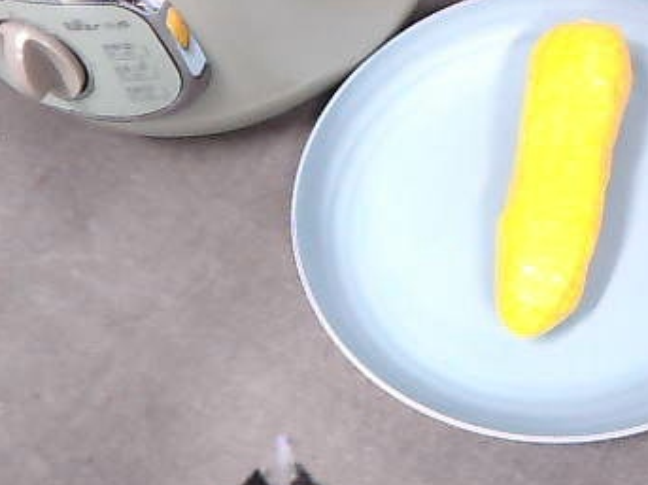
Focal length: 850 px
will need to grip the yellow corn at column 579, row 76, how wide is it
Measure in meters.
That'd be about 0.034 m.

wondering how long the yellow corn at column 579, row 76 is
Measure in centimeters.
It's 12.7 cm long.

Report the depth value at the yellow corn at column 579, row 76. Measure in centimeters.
Somewhere near 32.7 cm.

